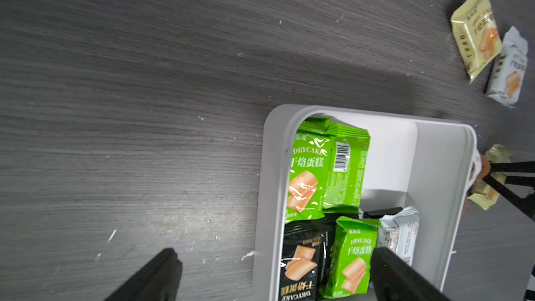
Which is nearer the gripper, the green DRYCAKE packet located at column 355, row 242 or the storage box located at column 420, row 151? Of the storage box and the green DRYCAKE packet located at column 355, row 242, the one closer to the gripper's fingertips is the green DRYCAKE packet.
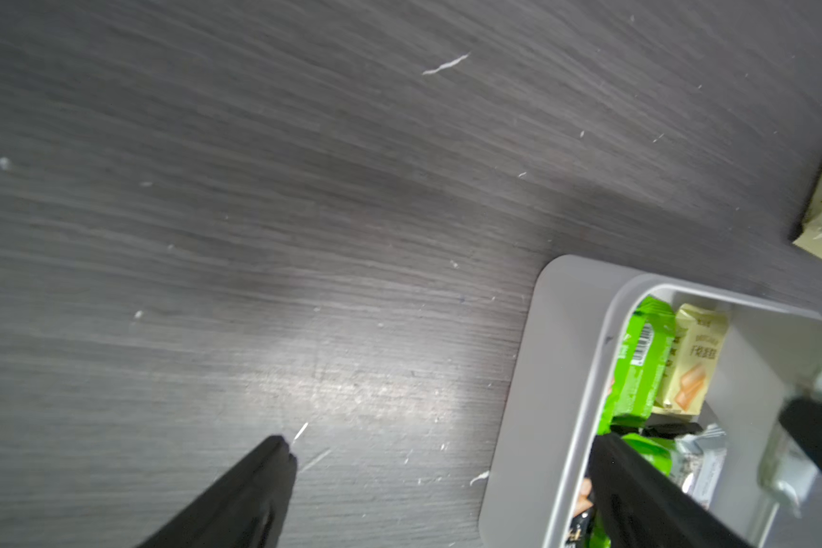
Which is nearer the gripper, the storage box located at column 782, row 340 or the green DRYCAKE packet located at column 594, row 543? Of the green DRYCAKE packet located at column 594, row 543 and the storage box, the one closer to the gripper's fingertips is the green DRYCAKE packet.
